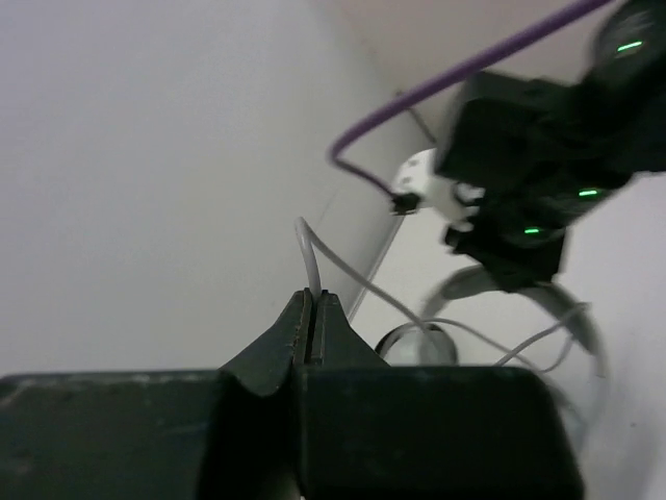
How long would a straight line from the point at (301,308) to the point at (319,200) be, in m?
0.719
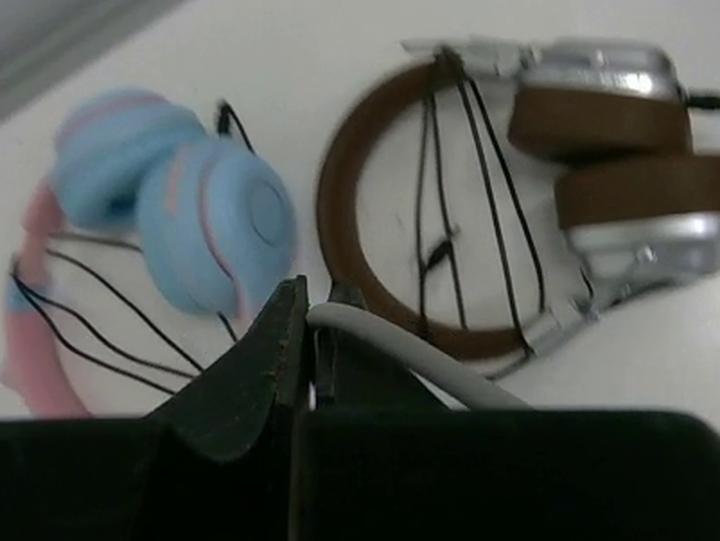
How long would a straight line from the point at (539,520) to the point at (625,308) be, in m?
0.315
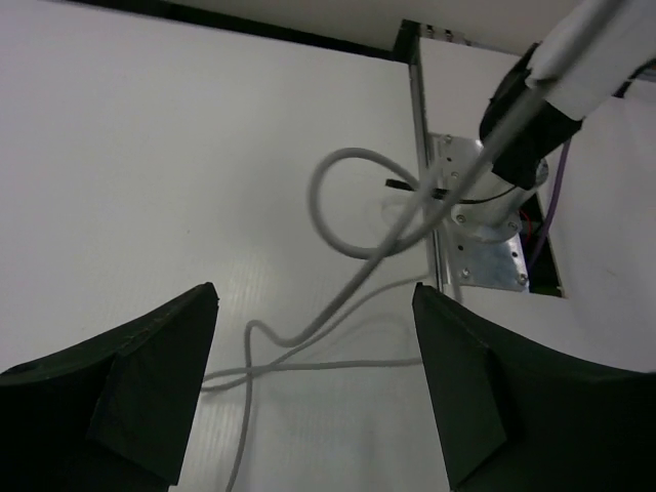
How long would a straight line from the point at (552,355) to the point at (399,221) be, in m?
0.353
